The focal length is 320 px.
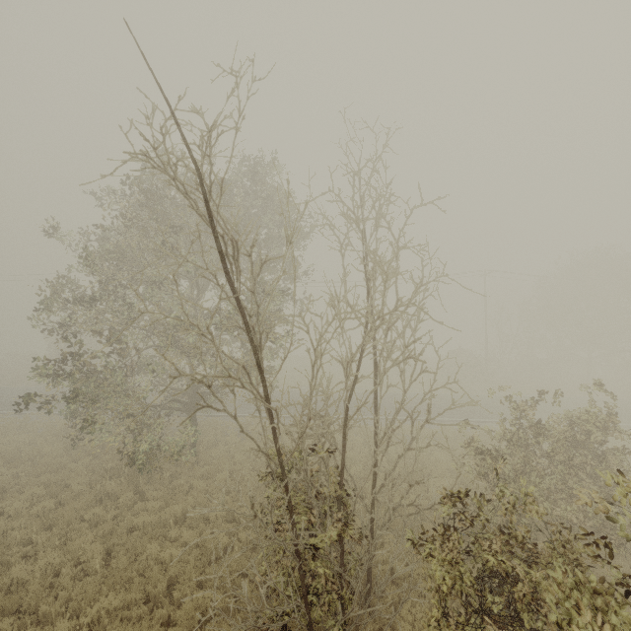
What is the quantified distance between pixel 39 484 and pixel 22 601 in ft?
17.6

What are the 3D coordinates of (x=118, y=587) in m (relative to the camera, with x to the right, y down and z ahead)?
(-4.91, 6.78, 7.88)

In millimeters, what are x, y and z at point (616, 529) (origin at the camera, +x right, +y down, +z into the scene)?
(8175, 5820, 8562)

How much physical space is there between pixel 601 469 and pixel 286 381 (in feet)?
86.1

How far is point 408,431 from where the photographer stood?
18.5 m

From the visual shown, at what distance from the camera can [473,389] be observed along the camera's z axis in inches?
1206

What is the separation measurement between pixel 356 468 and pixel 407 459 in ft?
9.54

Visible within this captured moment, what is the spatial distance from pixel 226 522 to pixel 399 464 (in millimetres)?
7903

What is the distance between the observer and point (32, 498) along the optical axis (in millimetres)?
11523

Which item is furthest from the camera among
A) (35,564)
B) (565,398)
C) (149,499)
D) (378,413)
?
(565,398)

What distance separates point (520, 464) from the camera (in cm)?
980

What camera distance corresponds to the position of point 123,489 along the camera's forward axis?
39.3 feet

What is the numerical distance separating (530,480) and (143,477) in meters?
13.9

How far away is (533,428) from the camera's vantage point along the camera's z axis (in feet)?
32.9

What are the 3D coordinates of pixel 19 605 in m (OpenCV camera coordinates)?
(-7.19, 7.05, 7.66)

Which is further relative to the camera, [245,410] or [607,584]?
[245,410]

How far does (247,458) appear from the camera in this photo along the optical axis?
14.7 metres

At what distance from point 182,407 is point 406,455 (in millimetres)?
11261

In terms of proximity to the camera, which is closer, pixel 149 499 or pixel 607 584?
pixel 607 584

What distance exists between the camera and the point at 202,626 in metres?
7.22

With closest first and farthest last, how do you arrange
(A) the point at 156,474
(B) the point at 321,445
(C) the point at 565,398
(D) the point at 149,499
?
(B) the point at 321,445 → (D) the point at 149,499 → (A) the point at 156,474 → (C) the point at 565,398

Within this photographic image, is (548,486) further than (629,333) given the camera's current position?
No
